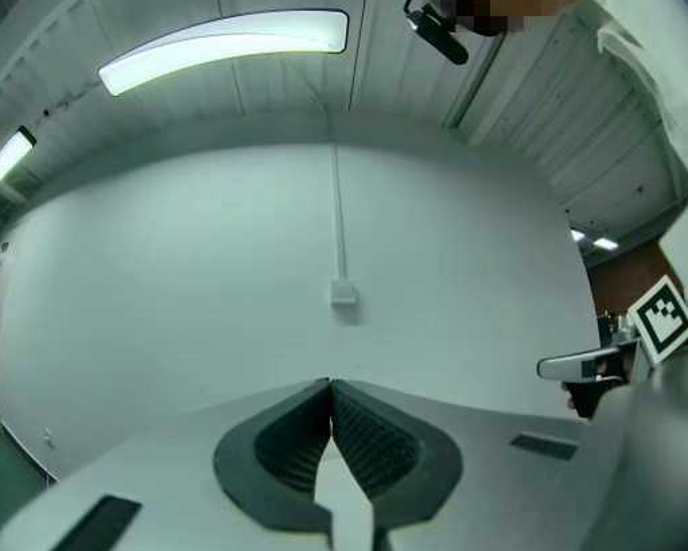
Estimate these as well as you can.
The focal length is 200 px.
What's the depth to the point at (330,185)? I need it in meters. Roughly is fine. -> Somewhere near 0.94 m.
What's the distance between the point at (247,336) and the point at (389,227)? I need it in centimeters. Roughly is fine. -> It comes to 75 cm.
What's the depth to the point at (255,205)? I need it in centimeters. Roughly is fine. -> 86 cm.
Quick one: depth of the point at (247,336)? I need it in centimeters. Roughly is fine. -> About 67 cm from the camera.
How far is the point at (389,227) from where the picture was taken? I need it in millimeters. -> Somewhere near 903 mm.
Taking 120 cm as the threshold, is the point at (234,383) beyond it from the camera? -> No.
